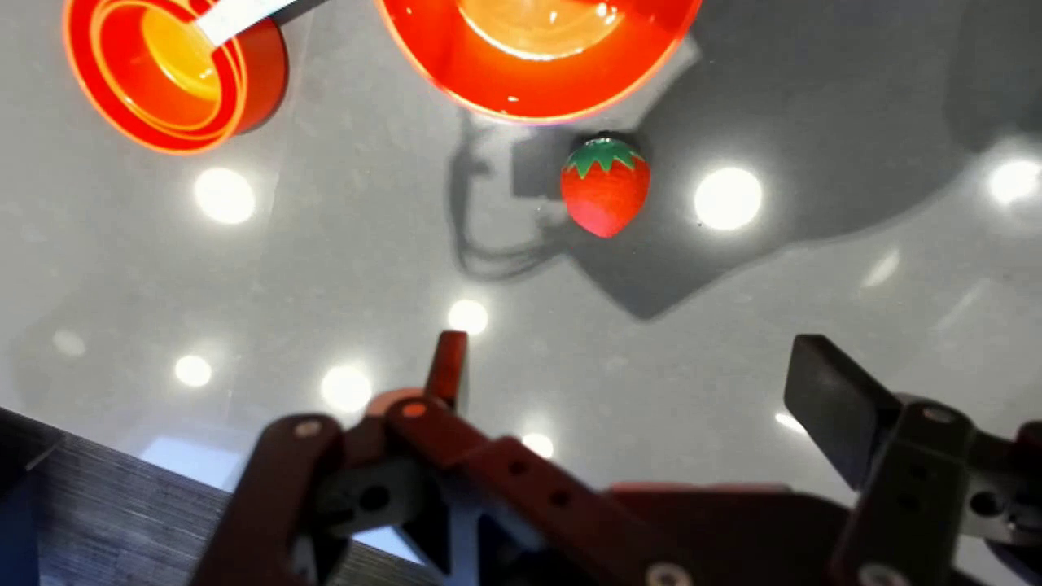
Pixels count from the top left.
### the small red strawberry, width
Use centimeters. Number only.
4.6

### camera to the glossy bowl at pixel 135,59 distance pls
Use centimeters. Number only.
30.4

